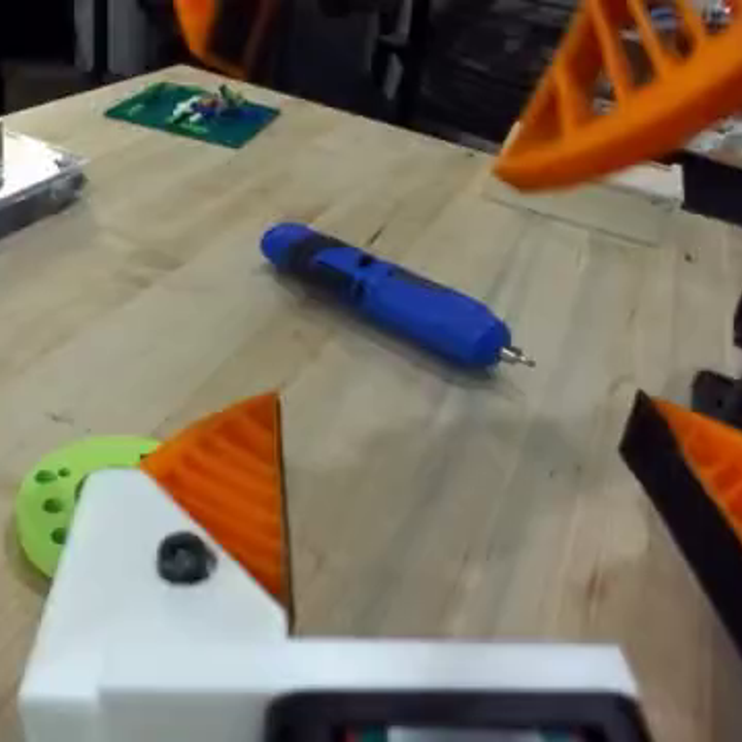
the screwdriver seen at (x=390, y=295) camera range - 507 mm
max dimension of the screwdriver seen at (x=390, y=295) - 209 mm
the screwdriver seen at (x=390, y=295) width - 44 mm
